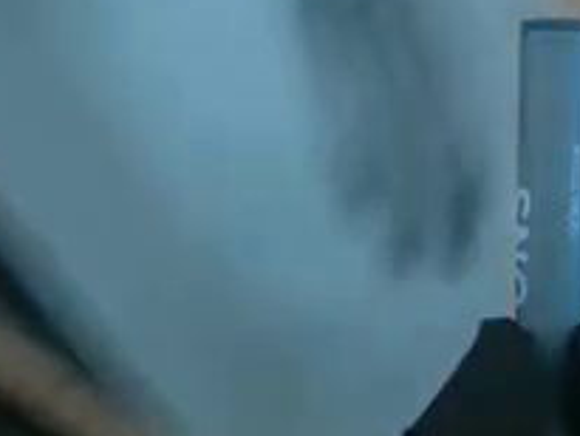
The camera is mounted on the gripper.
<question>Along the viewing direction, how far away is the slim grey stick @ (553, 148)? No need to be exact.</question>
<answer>Roughly 10 cm</answer>
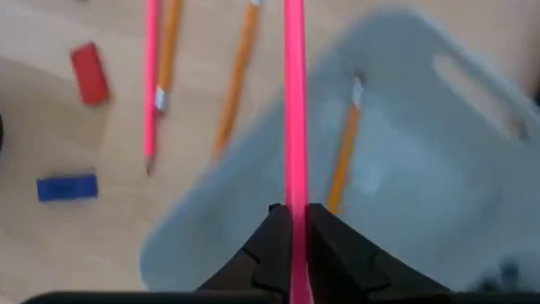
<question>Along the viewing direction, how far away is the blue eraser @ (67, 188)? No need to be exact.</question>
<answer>Roughly 27 cm</answer>
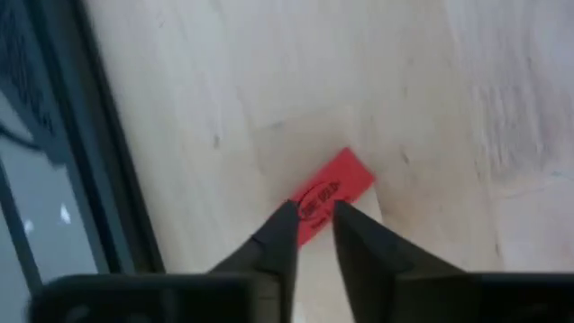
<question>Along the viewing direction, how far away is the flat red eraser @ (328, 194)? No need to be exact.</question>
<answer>Roughly 12 cm</answer>
